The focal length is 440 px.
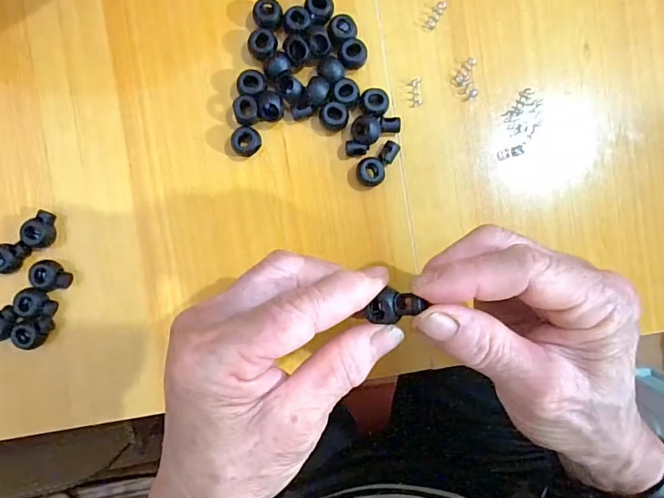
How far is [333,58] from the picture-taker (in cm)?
26.5

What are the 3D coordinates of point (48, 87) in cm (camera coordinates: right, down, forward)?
(-17.3, -9.9, 27.3)

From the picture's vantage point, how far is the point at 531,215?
0.281 m

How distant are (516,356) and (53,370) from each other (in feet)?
0.860

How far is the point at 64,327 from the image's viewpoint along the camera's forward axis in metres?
0.274

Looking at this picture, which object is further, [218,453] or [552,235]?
[552,235]

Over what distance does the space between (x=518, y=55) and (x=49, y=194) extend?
30.5cm

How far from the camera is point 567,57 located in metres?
0.282

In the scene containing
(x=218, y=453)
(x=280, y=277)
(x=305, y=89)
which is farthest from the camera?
(x=305, y=89)

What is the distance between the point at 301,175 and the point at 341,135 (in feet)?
0.116

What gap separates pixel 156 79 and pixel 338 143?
11.8 centimetres

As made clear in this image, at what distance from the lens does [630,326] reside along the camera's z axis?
0.571ft

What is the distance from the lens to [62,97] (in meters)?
0.273

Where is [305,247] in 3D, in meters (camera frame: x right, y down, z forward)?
(-0.016, -0.001, 0.276)

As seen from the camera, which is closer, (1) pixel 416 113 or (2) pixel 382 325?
(2) pixel 382 325

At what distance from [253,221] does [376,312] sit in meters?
0.119

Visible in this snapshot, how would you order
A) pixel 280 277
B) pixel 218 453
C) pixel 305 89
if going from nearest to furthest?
1. pixel 218 453
2. pixel 280 277
3. pixel 305 89

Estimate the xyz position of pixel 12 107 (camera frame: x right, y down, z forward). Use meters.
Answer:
(-0.194, -0.086, 0.272)

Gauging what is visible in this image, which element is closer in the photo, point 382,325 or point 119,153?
point 382,325

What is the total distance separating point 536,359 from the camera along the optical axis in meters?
0.176

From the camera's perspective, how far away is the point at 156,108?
27.5cm

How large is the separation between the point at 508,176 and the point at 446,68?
3.11 inches

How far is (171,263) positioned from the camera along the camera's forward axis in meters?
0.274
